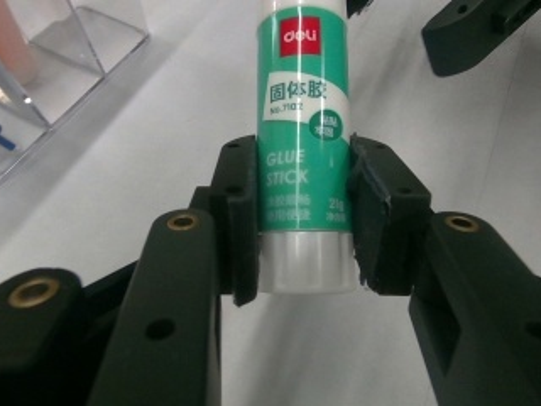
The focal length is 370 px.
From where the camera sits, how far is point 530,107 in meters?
0.20

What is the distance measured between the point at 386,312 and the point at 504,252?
9.3cm

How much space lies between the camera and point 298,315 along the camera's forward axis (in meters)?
0.14

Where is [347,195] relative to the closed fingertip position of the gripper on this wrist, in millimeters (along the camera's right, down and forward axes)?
(11, 3, -24)

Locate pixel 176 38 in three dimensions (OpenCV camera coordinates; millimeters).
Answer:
(-56, -99, 220)

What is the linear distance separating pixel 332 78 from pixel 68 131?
0.15 meters

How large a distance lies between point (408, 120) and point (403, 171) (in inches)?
5.18

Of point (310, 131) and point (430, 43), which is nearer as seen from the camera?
point (310, 131)

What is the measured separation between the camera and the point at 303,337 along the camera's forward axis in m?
0.14

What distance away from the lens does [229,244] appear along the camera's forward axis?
7.1 centimetres

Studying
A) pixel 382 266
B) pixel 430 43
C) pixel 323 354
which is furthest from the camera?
pixel 323 354

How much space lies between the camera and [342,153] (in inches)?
3.28

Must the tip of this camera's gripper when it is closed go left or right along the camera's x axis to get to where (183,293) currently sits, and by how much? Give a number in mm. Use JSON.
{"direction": "left", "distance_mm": 19}

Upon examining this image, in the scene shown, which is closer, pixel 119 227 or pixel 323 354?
pixel 323 354

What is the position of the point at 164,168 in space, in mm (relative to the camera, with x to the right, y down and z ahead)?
(-51, -17, 177)

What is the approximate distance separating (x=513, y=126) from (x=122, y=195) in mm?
202

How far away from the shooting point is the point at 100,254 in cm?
15.6

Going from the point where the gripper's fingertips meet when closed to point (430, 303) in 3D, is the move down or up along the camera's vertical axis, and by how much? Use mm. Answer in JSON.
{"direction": "down", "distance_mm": 23}

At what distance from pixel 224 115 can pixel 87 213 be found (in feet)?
0.27

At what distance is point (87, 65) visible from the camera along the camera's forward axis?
19.9 centimetres

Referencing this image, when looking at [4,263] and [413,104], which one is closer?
[4,263]

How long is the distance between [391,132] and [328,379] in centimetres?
12.2

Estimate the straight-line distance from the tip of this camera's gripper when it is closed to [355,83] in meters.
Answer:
0.12

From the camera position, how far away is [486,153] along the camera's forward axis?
0.603 ft

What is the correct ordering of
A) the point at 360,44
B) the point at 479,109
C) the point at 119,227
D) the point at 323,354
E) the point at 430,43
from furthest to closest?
the point at 360,44, the point at 479,109, the point at 119,227, the point at 323,354, the point at 430,43

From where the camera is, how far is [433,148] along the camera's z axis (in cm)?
18.5

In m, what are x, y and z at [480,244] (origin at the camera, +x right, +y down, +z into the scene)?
(0.036, 0.007, 0.062)
